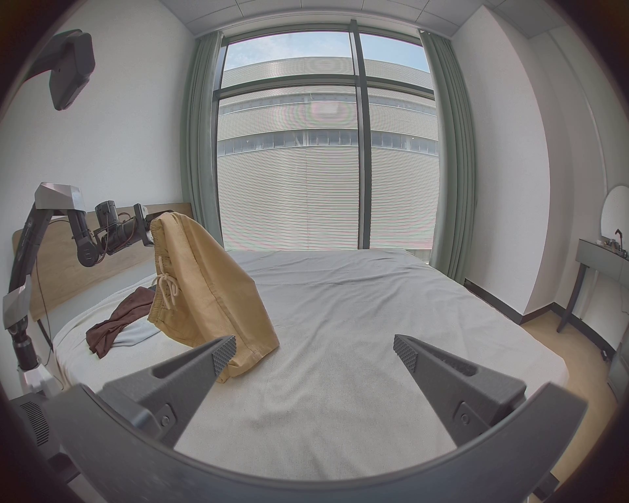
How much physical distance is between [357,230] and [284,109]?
4.517 ft

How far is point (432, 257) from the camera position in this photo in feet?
4.648

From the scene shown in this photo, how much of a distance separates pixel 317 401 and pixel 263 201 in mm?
1553

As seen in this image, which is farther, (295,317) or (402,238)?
(402,238)

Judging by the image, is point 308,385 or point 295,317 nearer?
point 308,385

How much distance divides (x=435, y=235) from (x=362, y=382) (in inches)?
60.81

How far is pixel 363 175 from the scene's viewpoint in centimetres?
136.9

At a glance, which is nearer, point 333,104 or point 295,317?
point 295,317

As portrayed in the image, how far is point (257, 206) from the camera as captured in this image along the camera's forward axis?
1.540 m

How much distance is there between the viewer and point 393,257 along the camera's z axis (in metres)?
1.214

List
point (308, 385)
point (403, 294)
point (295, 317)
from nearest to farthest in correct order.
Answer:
point (308, 385)
point (295, 317)
point (403, 294)

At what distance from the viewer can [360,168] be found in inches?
55.11

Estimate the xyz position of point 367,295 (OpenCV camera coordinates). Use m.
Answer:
(0.232, 0.191, 0.715)

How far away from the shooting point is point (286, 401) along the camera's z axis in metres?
0.287

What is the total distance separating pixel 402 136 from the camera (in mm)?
1261

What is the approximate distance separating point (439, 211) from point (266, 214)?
161.8cm

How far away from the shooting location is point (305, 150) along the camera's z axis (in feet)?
4.643

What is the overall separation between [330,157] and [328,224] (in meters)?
0.630

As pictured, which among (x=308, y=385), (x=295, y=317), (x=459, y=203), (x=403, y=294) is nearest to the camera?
(x=308, y=385)

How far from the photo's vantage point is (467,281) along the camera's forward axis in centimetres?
136.6

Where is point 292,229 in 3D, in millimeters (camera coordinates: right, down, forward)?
(-211, -211, 1594)

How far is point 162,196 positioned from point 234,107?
1121 mm

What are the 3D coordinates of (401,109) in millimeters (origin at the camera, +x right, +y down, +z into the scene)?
(829, -1355, 1199)
